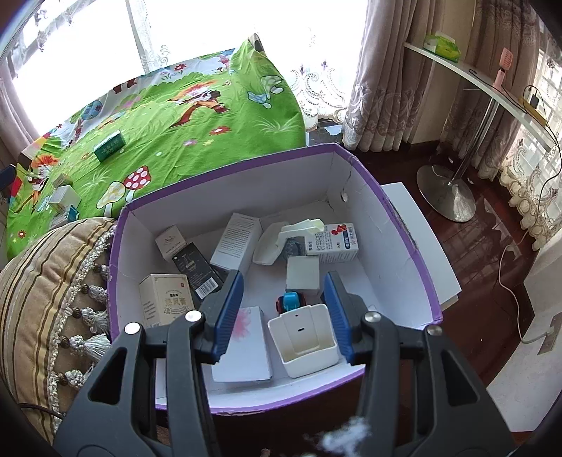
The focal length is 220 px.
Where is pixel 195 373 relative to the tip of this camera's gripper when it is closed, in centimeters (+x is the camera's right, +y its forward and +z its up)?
(-2.8, -8.0, -1.0)

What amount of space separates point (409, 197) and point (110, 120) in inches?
32.67

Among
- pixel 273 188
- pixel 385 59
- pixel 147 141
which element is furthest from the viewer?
pixel 385 59

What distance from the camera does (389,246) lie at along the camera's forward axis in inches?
8.48

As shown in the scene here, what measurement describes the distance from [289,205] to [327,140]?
0.88m

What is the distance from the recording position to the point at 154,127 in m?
0.36

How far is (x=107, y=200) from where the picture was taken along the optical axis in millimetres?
246

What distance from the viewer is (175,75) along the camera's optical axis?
21.13 inches

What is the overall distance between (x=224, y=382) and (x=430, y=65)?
4.194 feet

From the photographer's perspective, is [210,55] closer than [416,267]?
No

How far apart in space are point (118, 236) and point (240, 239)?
0.16 metres

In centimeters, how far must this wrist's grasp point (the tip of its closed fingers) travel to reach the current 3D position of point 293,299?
10.9

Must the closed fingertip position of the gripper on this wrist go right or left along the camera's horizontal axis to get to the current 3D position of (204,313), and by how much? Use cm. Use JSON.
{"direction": "left", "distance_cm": 3.4}

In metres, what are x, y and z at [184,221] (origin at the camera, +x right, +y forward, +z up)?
(-0.145, 0.290, -0.005)

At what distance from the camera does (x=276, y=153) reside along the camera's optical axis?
0.25 m

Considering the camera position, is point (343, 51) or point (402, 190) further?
point (343, 51)

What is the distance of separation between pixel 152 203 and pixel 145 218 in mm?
31

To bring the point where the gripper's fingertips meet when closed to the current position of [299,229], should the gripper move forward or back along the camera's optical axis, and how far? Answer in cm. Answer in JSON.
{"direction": "forward", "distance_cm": 10.3}

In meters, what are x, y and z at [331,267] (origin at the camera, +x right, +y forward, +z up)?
(0.063, 0.282, -0.066)

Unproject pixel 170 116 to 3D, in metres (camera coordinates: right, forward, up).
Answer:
(-0.242, 0.375, 0.214)

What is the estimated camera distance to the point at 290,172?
282 mm

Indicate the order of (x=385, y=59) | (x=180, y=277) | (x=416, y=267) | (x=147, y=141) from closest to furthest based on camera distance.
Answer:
(x=416, y=267), (x=180, y=277), (x=147, y=141), (x=385, y=59)

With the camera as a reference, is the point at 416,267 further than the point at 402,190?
No

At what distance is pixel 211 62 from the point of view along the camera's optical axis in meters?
0.54

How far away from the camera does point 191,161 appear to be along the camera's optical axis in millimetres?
274

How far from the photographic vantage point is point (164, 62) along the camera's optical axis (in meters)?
0.54

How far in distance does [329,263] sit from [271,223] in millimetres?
106
